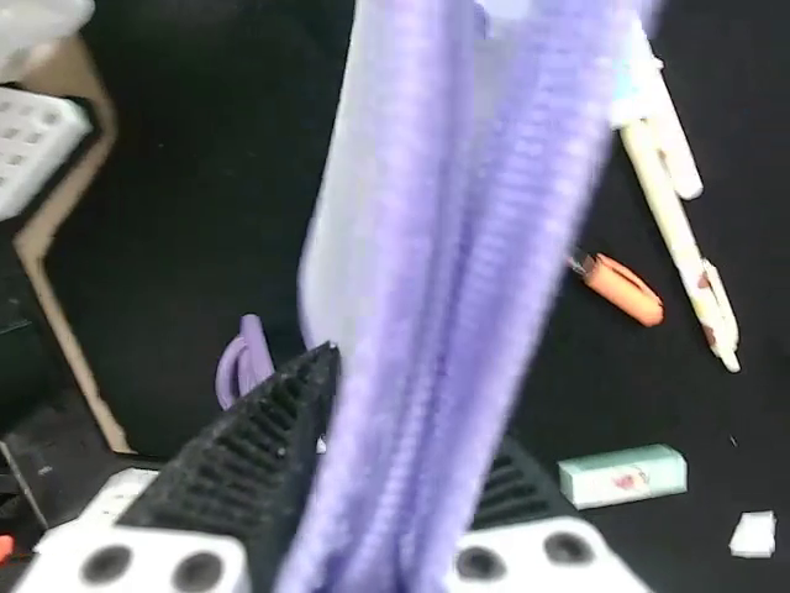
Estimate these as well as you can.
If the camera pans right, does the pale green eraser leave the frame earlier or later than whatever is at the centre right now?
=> later
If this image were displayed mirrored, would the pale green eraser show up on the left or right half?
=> left
